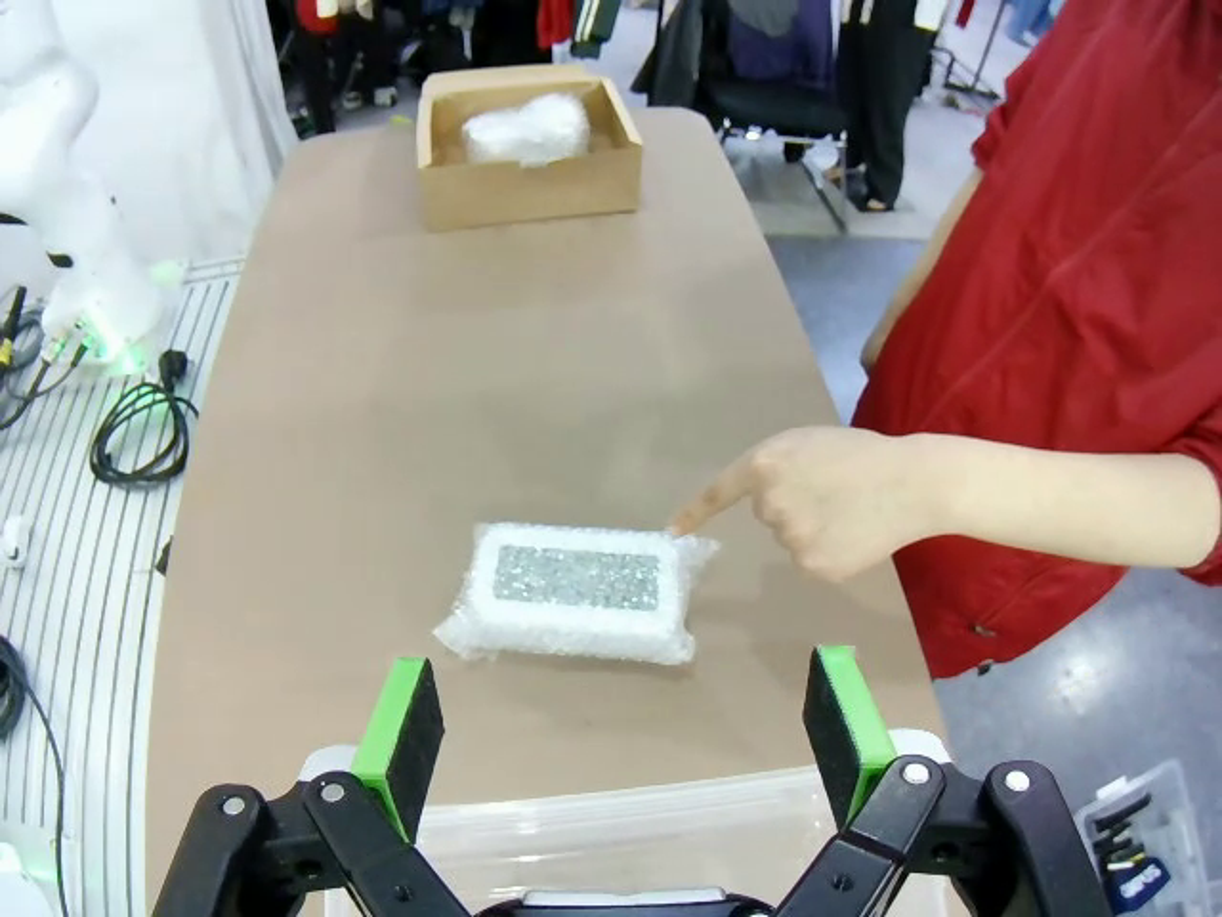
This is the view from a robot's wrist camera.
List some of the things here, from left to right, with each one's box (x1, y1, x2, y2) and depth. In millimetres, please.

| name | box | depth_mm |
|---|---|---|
| brown cardboard box | [416, 65, 642, 231] | 698 |
| clear plastic bin | [420, 768, 947, 917] | 414 |
| white bubble-wrapped package | [435, 523, 718, 665] | 450 |
| white bubble-wrapped package | [462, 94, 590, 166] | 757 |
| black chair | [695, 0, 848, 233] | 1915 |

